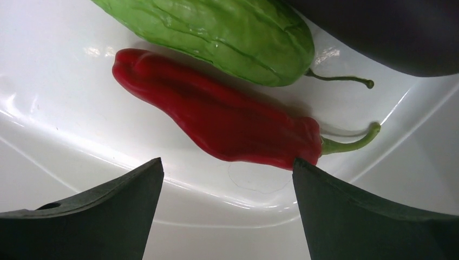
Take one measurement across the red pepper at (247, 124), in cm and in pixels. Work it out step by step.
True size ≈ 15.0 cm
Edges: (122, 85), (334, 152)
Apparent size = sqrt((334 - 122)^2 + (152 - 85)^2) = 222 px
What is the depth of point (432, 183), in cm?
13.7
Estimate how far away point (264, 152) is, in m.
0.146
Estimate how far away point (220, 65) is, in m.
0.117
